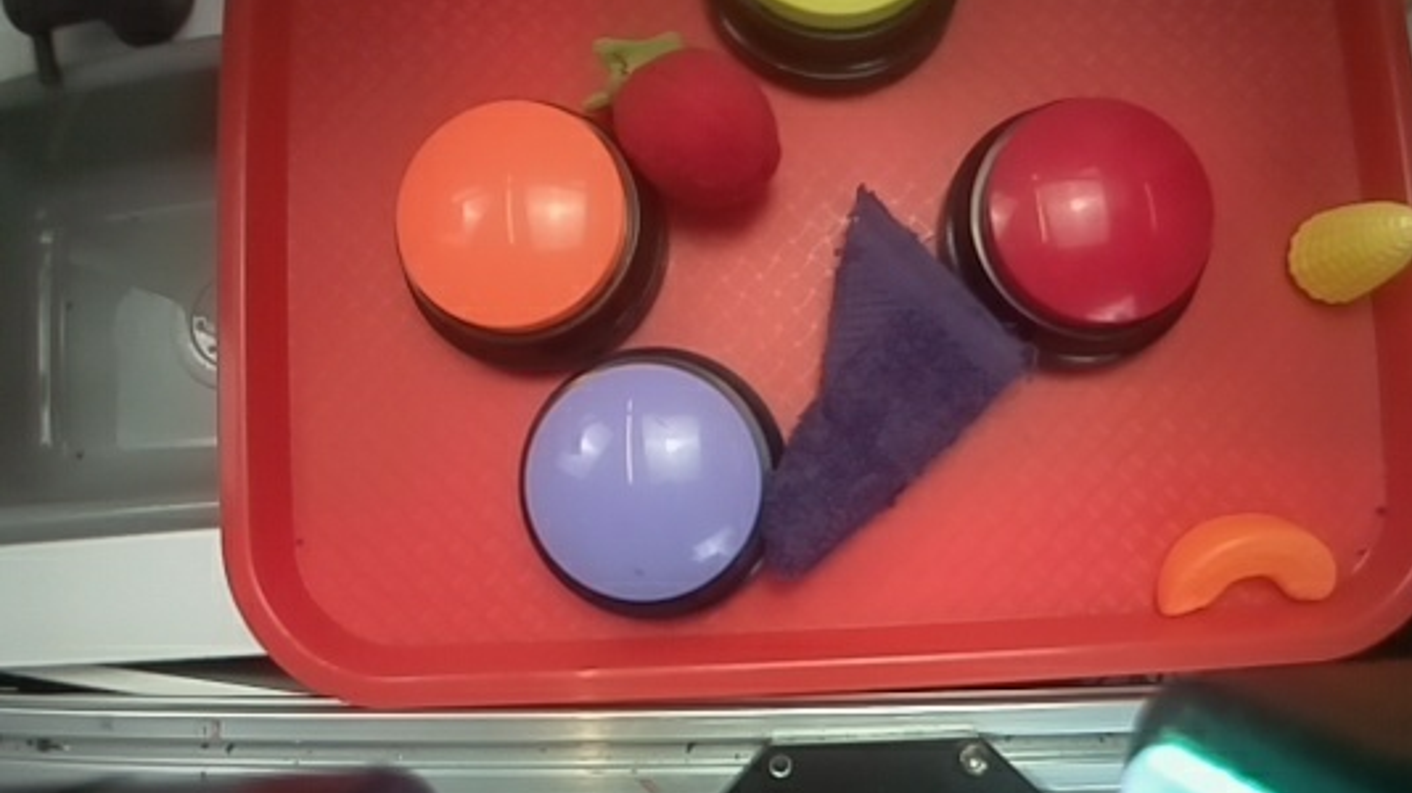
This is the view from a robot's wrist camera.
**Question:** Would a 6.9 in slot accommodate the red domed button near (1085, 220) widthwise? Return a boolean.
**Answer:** True

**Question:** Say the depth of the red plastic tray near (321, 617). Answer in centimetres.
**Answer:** 28.1 cm

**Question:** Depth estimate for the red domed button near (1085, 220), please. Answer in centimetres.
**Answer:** 26.0 cm

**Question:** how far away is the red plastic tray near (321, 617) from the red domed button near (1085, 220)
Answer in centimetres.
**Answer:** 27.3 cm

